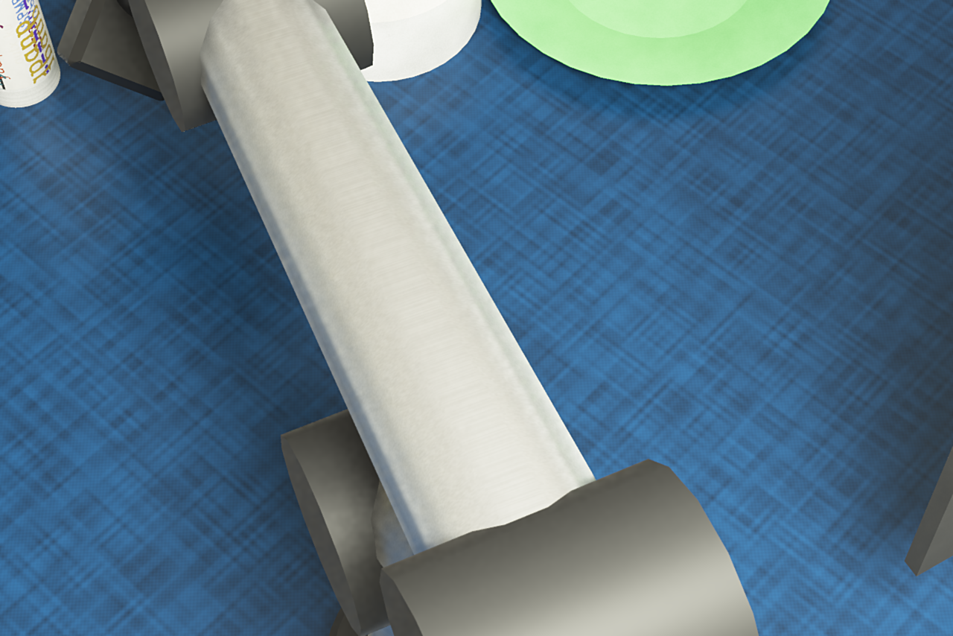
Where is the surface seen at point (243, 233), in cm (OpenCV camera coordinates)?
(-12.3, -4.5, 94.4)

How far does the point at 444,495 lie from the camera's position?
51.8 cm

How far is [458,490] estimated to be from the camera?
0.52 meters

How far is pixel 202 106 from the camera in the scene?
726 mm

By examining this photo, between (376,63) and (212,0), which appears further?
(376,63)

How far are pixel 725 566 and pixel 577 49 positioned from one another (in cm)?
55.9

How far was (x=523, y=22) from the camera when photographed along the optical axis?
1004 millimetres

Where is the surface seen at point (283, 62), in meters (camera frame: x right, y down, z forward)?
(-0.073, -0.096, 0.671)

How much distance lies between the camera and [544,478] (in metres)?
0.51

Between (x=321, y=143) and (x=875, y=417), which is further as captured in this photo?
(x=875, y=417)

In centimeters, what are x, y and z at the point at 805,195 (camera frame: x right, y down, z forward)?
(17.5, -6.5, 95.2)

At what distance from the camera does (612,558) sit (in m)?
0.48

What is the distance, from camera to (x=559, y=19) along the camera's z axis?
39.75 inches

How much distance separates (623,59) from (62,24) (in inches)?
12.73

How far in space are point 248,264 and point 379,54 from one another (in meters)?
0.14

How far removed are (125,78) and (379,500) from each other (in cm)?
35.2

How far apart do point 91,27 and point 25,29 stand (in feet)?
0.36

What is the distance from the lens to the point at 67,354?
0.90 meters

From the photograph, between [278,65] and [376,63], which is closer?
[278,65]

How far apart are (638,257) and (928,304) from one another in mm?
150

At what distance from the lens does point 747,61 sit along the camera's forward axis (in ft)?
3.23

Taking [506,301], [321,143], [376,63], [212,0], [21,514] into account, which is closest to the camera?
[321,143]

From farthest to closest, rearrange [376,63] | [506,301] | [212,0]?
[376,63]
[506,301]
[212,0]
